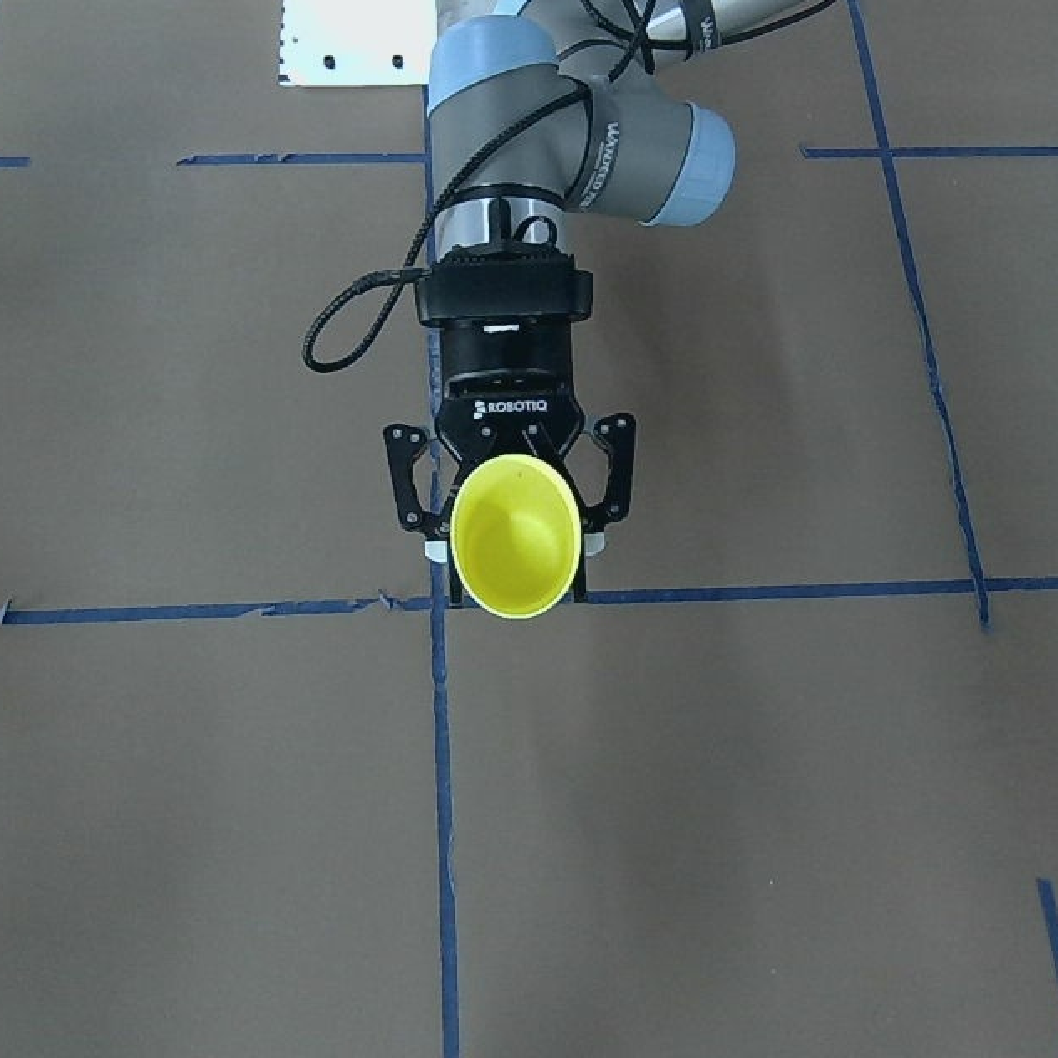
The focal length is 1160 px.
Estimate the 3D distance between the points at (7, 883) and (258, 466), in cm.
32.7
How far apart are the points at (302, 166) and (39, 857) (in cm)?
57.7
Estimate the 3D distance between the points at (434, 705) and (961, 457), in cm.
45.0
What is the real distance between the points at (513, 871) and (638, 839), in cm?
8.7
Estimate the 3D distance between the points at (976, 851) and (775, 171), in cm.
57.1
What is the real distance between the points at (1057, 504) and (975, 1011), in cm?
37.3
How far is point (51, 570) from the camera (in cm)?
83.1
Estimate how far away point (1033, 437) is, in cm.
91.3
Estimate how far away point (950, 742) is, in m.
0.81
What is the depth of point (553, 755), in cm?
79.3
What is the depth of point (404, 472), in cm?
63.9
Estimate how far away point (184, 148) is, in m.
0.99
